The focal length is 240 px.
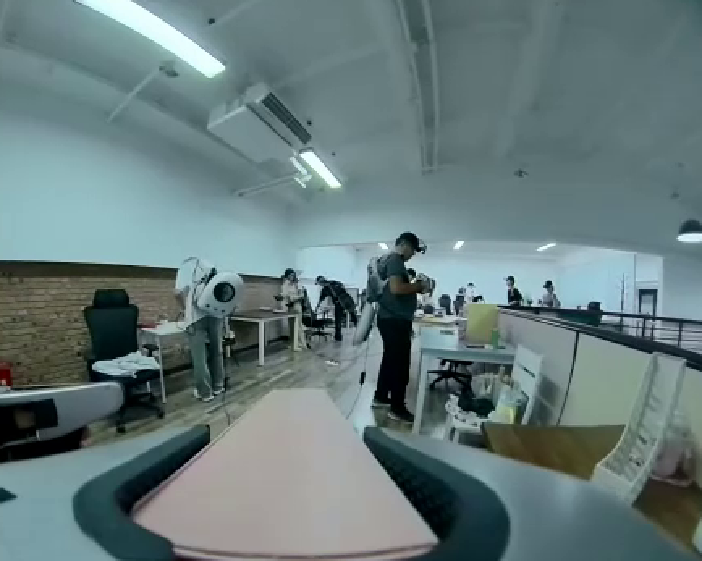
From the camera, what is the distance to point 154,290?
91.24 inches

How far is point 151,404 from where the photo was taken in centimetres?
150.1

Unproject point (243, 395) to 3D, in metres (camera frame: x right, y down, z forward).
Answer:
(-1.099, 1.216, 2.226)

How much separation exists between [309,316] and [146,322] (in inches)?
126.26

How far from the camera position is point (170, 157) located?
2.480 m

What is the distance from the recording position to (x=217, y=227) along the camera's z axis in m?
3.336

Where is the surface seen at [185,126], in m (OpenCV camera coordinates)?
(-1.885, -1.972, 2.331)

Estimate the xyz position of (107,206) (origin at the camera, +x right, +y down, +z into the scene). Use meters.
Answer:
(-2.472, -0.896, 1.755)

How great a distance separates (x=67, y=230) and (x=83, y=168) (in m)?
0.678

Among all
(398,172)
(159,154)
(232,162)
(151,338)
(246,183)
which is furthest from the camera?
(398,172)

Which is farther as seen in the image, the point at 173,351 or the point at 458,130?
the point at 458,130

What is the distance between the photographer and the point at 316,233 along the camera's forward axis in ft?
17.241

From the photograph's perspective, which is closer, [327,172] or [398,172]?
[327,172]

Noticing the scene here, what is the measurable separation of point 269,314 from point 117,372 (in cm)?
284.5

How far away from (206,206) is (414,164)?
11.621ft

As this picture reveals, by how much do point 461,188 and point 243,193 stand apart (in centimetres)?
382.6

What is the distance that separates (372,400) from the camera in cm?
240.8

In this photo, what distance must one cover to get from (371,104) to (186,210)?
2.745 m

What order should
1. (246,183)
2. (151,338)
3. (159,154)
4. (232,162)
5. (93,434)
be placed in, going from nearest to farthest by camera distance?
(93,434) → (151,338) → (159,154) → (232,162) → (246,183)

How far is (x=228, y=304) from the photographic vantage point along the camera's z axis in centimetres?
193.4

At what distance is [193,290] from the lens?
190.3 centimetres

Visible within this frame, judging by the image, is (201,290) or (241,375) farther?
(241,375)

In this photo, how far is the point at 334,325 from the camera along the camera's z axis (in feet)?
19.326
